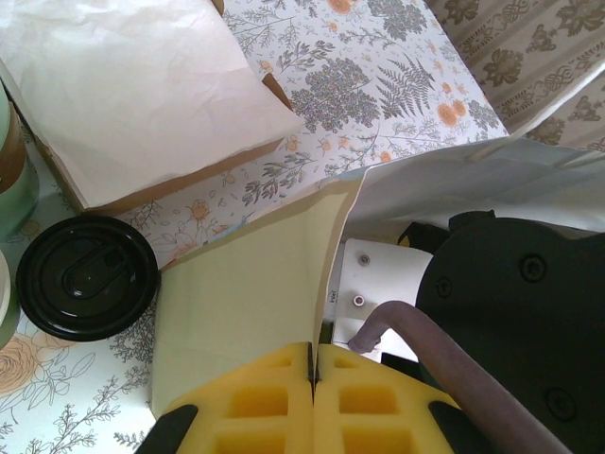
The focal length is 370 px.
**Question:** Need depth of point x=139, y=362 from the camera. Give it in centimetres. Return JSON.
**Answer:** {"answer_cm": 29.3}

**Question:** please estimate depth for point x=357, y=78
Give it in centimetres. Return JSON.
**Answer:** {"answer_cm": 51.3}

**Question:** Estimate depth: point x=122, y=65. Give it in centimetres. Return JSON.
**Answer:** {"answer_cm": 31.3}

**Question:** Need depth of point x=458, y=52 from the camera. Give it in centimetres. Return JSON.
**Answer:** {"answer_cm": 72.5}

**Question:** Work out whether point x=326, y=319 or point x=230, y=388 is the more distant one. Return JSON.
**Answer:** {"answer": "point x=326, y=319"}

